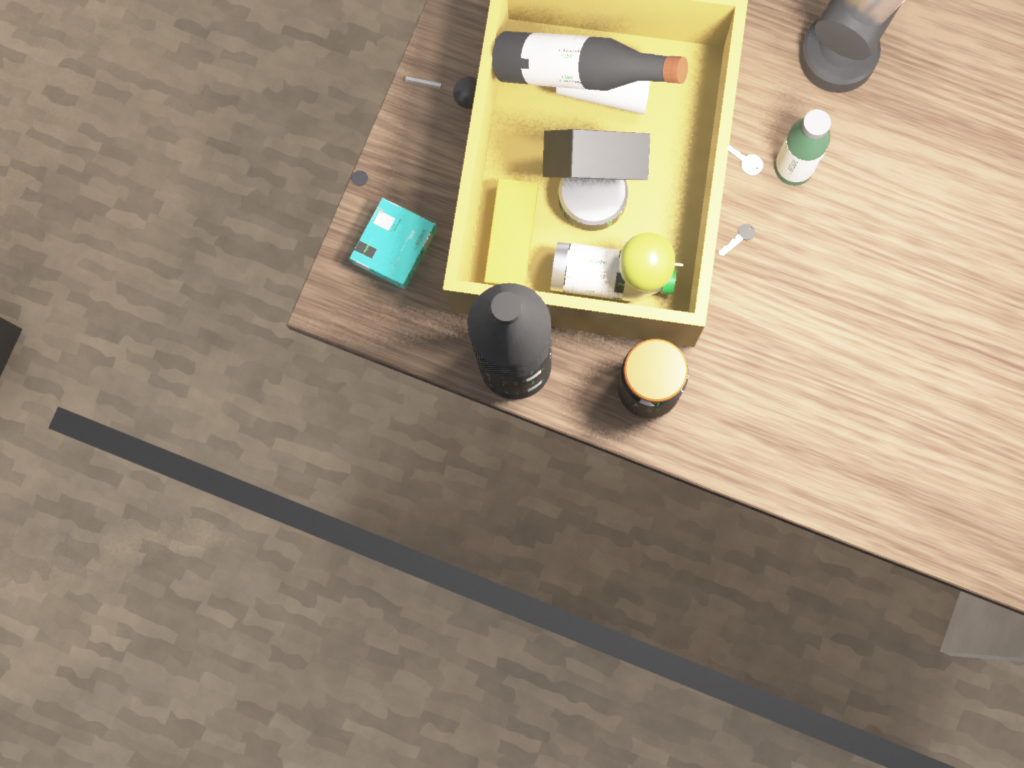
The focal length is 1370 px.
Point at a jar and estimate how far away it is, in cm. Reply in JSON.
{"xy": [652, 378], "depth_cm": 153.6}
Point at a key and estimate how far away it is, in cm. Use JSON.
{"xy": [740, 237], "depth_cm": 168.3}
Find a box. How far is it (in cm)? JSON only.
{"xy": [596, 154], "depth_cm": 155.8}
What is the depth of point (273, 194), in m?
2.604
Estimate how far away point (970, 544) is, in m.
1.613
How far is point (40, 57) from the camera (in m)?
2.667
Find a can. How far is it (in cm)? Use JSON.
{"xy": [592, 202], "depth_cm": 165.9}
